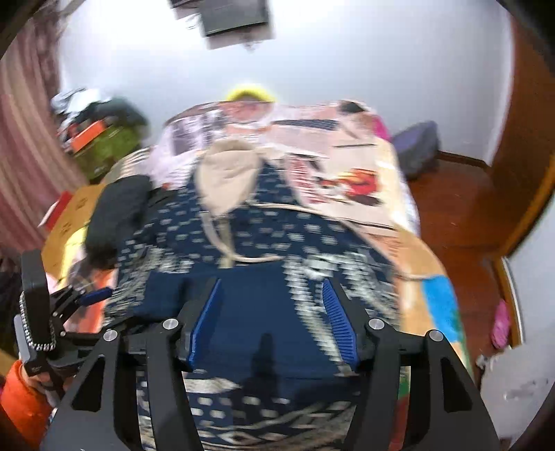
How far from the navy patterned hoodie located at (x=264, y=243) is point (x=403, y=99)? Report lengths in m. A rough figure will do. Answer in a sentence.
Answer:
Between point (x=403, y=99) and the navy patterned hoodie located at (x=264, y=243), the distance is 1.45 meters.
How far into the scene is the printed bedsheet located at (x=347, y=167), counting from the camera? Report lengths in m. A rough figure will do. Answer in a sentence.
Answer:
As far as I can tell, the printed bedsheet located at (x=347, y=167) is 0.52 meters from the camera.
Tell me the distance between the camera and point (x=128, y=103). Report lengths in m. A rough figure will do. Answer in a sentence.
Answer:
The depth at point (x=128, y=103) is 1.12 meters.
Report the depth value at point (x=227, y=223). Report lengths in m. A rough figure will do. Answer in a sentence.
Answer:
The depth of point (x=227, y=223) is 0.30 meters.
